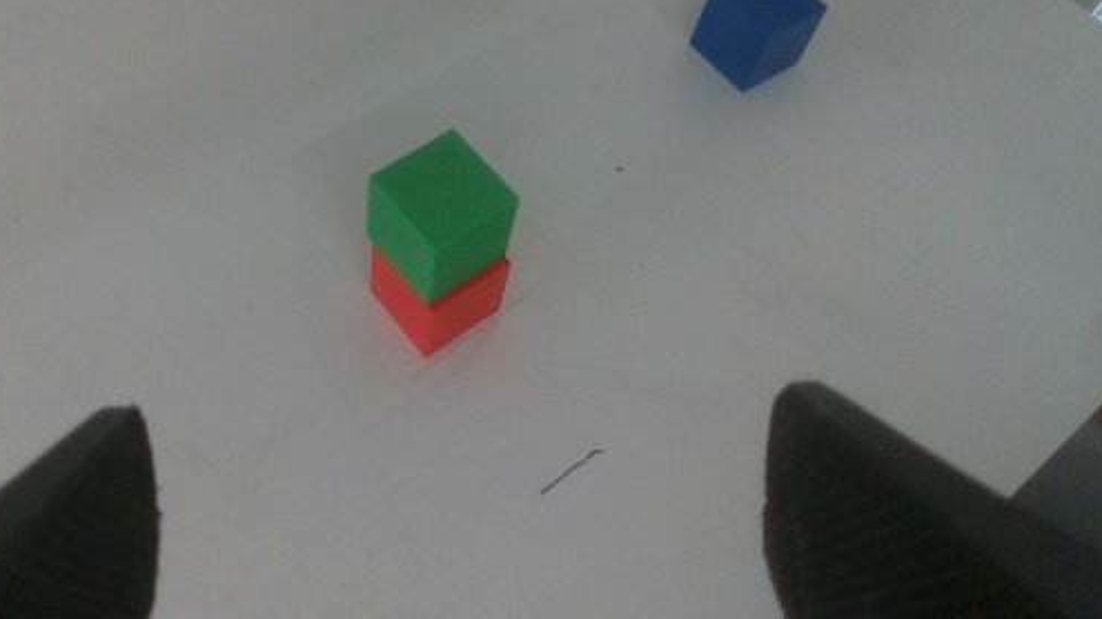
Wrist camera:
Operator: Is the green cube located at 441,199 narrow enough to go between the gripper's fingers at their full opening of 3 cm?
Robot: Nope
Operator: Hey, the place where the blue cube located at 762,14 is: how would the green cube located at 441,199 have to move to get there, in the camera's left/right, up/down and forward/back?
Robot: 19.4 cm to the right; 11.6 cm up; 16.1 cm forward
